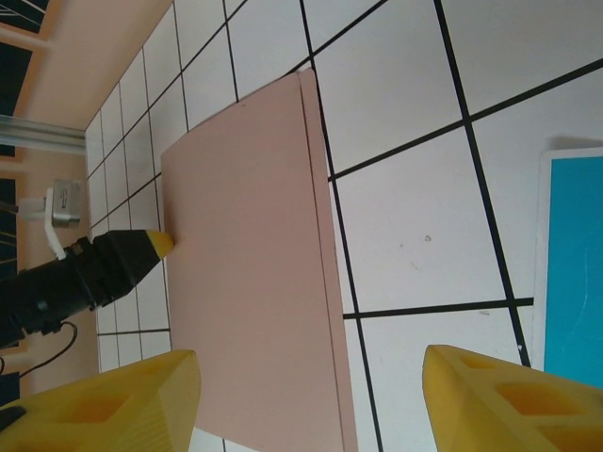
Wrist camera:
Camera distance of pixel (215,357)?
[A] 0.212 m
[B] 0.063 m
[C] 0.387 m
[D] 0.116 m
C
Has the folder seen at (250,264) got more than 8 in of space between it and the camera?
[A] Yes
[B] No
A
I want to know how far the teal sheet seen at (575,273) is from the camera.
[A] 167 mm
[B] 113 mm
A
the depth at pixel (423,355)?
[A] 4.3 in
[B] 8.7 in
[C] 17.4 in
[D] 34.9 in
B
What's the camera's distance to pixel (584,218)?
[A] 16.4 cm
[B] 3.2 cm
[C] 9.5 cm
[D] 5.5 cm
A
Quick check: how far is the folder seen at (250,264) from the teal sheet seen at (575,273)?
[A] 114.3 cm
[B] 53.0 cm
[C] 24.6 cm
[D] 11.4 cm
C
